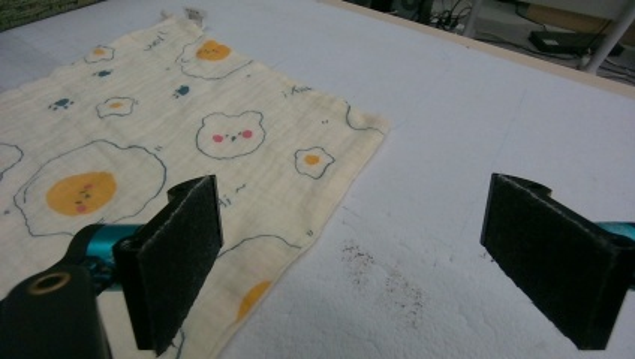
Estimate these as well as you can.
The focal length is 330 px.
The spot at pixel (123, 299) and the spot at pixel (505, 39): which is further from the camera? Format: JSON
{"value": "spot at pixel (505, 39)"}
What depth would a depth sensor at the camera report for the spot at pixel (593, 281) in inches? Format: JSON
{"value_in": 2.4}
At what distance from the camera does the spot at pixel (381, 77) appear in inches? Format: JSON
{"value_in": 11.8}
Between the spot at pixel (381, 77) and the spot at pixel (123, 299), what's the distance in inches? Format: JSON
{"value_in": 10.2}
